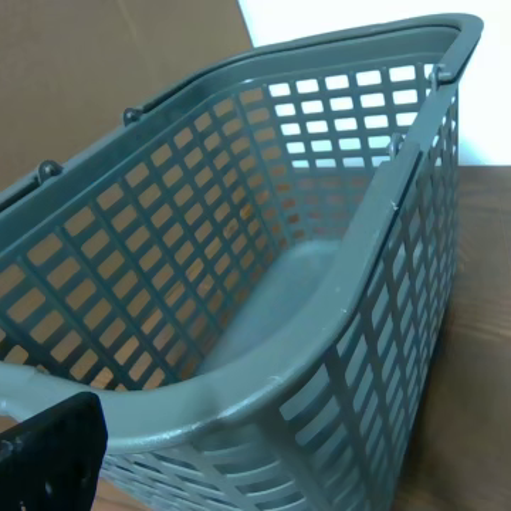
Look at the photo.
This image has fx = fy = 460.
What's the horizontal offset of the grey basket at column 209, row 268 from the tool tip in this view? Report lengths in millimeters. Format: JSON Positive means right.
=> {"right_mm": -118}
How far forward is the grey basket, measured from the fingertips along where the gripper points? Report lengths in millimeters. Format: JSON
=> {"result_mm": 360}
